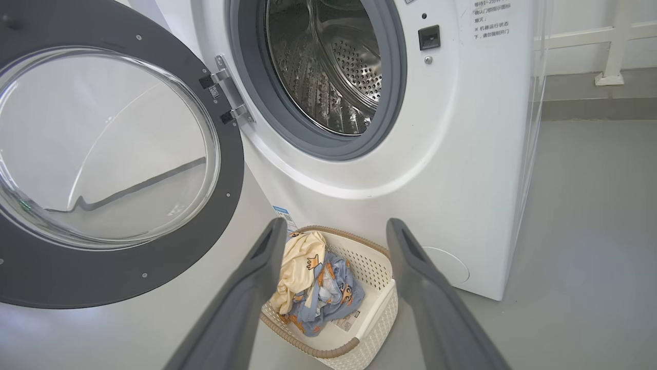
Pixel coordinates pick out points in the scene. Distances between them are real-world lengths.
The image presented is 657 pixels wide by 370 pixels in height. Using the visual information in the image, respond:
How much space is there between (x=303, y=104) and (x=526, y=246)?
535mm

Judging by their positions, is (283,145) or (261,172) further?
(261,172)

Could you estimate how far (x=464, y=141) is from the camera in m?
0.280

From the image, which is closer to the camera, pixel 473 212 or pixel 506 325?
pixel 473 212

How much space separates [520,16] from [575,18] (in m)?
0.828

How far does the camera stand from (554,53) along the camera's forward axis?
2.524 ft

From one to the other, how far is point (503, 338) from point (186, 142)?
2.053 ft

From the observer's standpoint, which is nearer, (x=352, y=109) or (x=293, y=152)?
(x=293, y=152)

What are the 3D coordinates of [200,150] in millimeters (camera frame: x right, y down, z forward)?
(-240, -64, 472)

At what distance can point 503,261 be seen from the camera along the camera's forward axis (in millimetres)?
354

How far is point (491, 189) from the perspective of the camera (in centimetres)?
29.6

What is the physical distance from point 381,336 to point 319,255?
0.578 ft

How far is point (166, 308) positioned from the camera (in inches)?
26.28

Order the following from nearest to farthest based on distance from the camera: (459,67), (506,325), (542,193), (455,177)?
(459,67)
(455,177)
(506,325)
(542,193)

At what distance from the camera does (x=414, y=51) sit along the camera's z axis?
26.9cm

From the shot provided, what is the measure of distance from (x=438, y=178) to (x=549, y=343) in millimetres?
306

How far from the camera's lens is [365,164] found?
0.421 m

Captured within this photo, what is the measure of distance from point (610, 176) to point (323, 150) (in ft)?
2.192

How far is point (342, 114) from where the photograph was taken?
563 mm

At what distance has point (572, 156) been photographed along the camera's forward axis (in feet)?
2.112

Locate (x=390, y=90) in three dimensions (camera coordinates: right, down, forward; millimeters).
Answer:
(76, -116, 309)

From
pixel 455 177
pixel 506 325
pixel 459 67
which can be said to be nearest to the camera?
pixel 459 67

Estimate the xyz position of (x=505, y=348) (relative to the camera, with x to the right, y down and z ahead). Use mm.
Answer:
(269, 248, 373)
